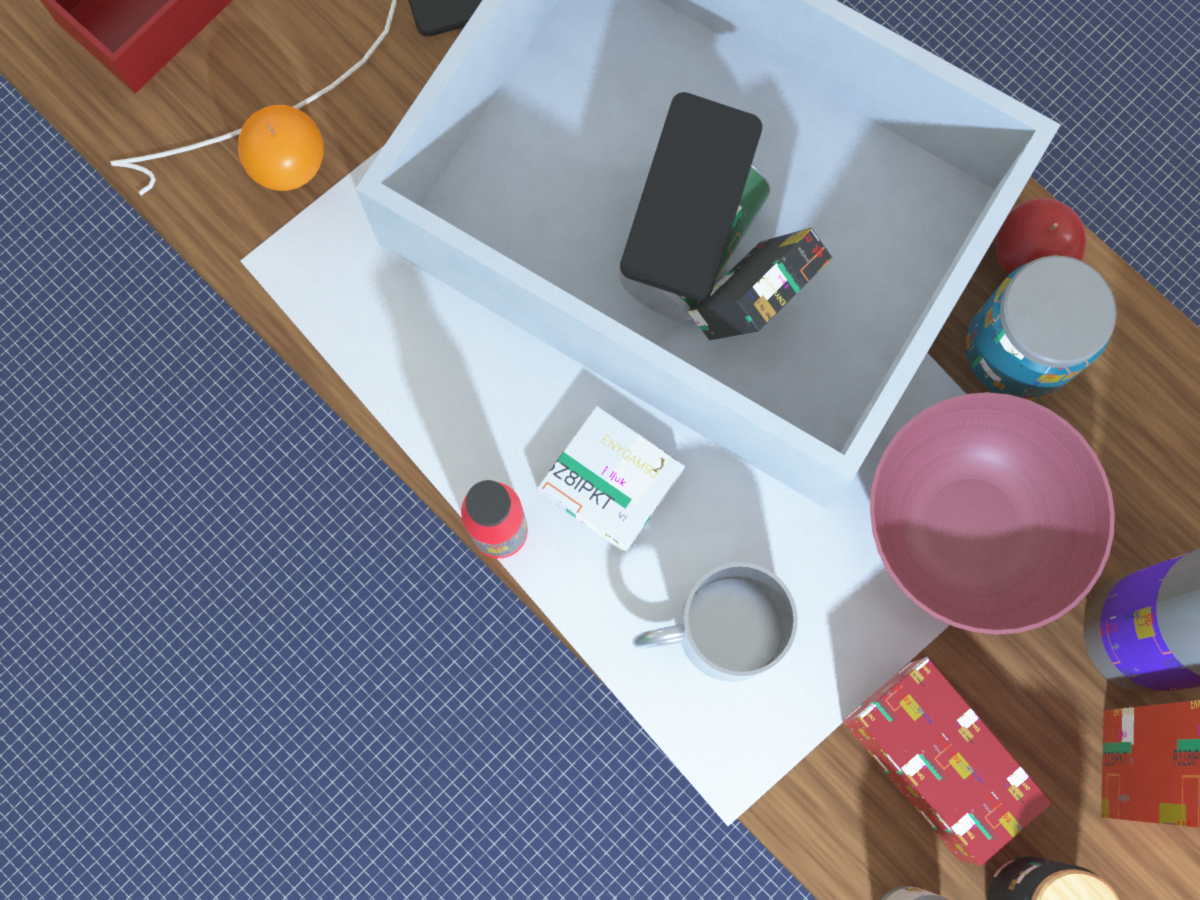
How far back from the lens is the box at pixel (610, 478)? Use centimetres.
116.1 cm.
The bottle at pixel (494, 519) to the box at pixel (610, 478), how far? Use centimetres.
13.8 cm.
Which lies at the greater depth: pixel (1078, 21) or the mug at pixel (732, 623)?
Pixel (1078, 21).
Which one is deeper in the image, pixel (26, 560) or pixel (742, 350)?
Pixel (26, 560).
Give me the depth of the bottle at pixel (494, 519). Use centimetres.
105.0 cm.
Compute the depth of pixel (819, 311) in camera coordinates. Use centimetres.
121.0 cm.
